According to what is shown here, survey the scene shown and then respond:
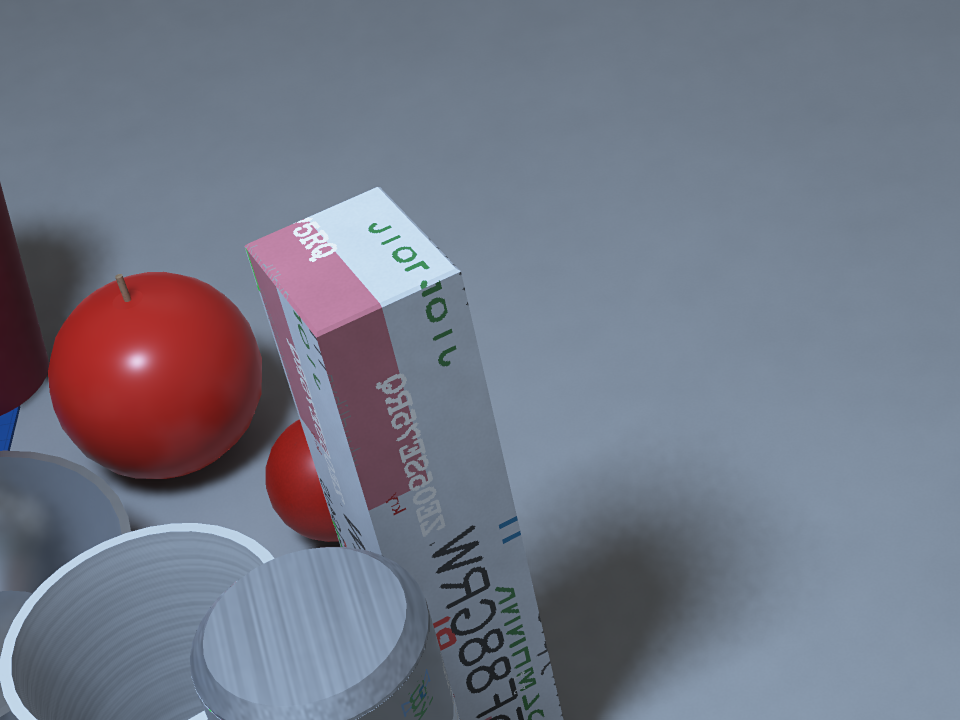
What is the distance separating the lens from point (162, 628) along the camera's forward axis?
0.490m

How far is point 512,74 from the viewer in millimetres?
812

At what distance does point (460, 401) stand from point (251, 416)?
21.6 cm

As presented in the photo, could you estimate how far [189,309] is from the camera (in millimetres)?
608

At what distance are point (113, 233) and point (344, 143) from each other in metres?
0.108

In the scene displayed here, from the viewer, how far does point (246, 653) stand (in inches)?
15.17

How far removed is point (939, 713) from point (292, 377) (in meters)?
0.208

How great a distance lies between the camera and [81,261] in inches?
29.79

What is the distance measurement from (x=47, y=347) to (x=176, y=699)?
0.817 ft

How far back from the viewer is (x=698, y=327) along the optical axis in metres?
0.653

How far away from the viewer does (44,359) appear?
69.5cm

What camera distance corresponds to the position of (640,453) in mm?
608

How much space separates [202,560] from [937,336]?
28.3 cm

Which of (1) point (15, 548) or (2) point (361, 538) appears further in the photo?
(1) point (15, 548)

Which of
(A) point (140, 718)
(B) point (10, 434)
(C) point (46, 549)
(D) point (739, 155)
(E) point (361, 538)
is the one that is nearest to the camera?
(E) point (361, 538)

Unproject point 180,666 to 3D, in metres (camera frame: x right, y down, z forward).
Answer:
(-0.083, 0.085, 0.498)

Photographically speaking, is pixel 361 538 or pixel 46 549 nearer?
pixel 361 538

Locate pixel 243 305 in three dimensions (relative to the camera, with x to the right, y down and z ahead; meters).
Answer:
(-0.093, -0.022, 0.712)

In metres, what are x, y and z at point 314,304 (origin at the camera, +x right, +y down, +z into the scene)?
(-0.037, -0.012, 0.404)

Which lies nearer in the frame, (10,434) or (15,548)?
(15,548)

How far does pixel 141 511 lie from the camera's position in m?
0.629

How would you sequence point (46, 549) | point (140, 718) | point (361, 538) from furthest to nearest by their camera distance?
point (46, 549) > point (140, 718) > point (361, 538)

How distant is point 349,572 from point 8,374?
0.315 meters
